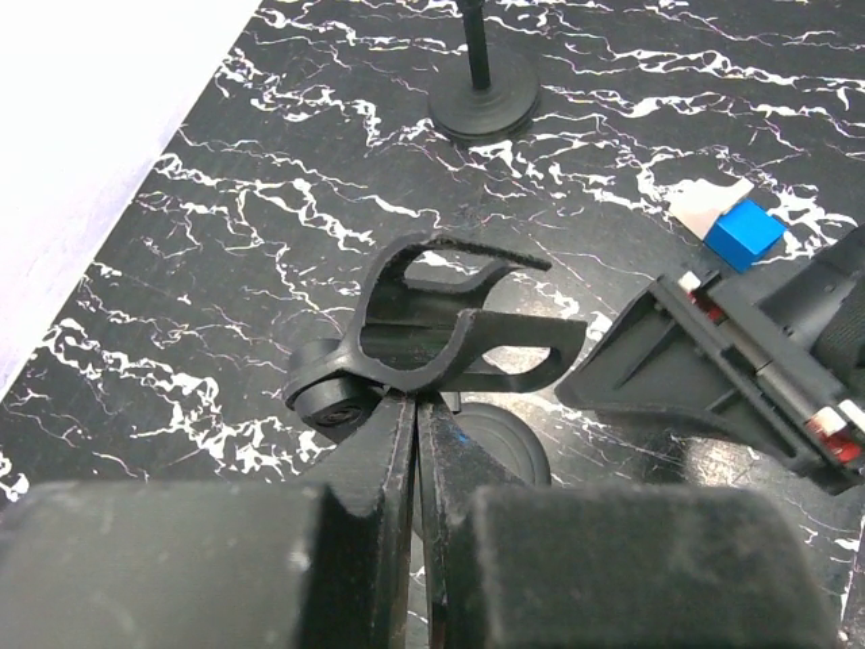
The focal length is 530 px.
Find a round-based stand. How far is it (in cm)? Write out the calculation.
Pixel: (469, 115)
Edges: (430, 114), (537, 81)
Apparent span = √((537 - 430)² + (114 - 81)²) = 112 px
Physical span ≈ 10.6 cm
Depth = focal length × physical span / apparent span = 530 × 10.6 / 112 = 50.2 cm
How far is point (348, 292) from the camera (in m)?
0.481
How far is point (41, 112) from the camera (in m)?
0.472
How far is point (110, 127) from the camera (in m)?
0.531
